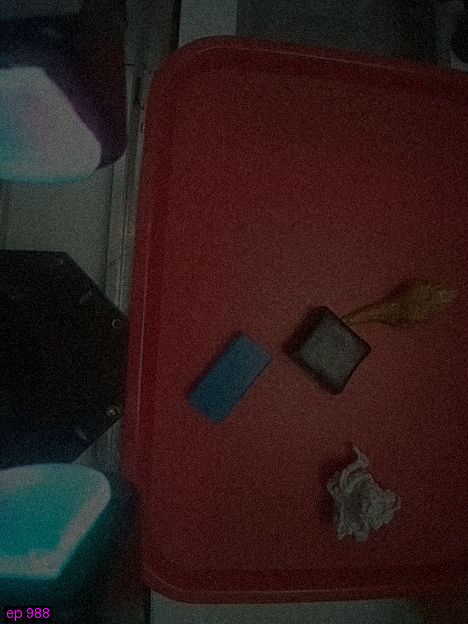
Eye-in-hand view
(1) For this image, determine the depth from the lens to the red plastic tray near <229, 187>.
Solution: approx. 0.297 m
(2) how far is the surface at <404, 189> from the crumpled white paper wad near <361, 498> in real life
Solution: approx. 0.239 m
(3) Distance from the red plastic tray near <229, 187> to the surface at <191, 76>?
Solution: approx. 0.091 m
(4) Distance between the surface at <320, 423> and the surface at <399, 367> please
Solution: approx. 0.076 m
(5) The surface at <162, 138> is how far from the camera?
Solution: approx. 0.287 m
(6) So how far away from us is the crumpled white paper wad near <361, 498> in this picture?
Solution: approx. 0.282 m
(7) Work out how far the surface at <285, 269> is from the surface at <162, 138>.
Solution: approx. 0.133 m
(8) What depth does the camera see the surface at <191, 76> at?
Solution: approx. 0.294 m
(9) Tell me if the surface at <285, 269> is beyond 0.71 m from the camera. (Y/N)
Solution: N
